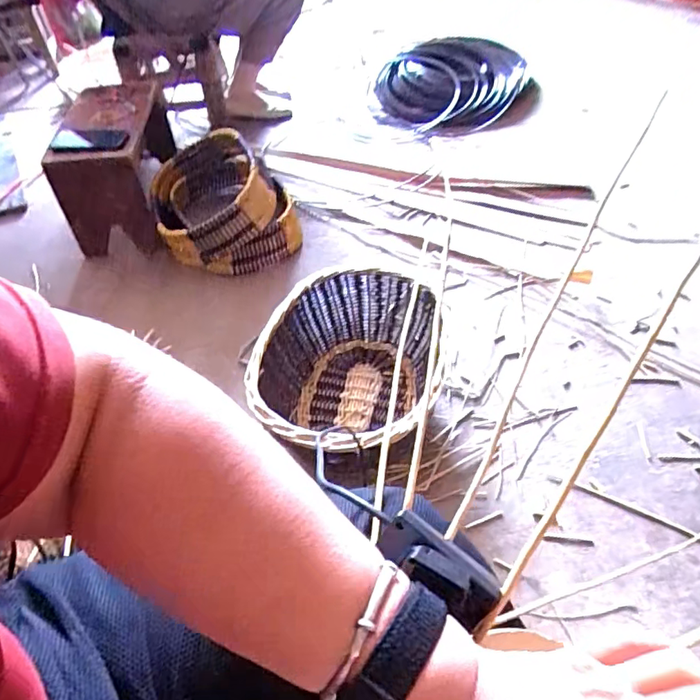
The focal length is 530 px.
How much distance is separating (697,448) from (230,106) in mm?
1760

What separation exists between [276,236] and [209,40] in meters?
0.905

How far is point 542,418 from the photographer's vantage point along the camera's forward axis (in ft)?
3.268

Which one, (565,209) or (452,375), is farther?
(565,209)

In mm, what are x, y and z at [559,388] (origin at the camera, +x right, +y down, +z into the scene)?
(408, 75, 1038)

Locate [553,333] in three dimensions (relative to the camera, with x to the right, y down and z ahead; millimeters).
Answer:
(431, -36, 1134)

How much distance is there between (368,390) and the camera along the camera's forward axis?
3.371ft

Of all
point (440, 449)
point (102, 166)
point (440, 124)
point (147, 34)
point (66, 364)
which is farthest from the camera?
point (440, 124)

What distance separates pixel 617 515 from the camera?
86.6cm

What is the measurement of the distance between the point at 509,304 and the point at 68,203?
3.405 feet

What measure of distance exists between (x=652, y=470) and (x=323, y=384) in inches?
23.84

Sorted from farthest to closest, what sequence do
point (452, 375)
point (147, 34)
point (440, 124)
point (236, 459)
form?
1. point (440, 124)
2. point (147, 34)
3. point (452, 375)
4. point (236, 459)

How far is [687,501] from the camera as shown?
0.886m

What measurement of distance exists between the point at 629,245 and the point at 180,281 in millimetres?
1207

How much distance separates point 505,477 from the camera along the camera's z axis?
36.38 inches

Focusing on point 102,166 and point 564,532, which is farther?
point 102,166

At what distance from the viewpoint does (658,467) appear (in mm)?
929

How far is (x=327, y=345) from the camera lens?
43.82 inches

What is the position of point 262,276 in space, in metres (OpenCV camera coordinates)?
(-0.228, -0.192, 1.389)

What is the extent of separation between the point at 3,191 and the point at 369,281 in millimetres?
1349

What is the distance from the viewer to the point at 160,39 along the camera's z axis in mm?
1825

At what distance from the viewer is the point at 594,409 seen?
3.304ft

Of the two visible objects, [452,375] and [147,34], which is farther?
[147,34]
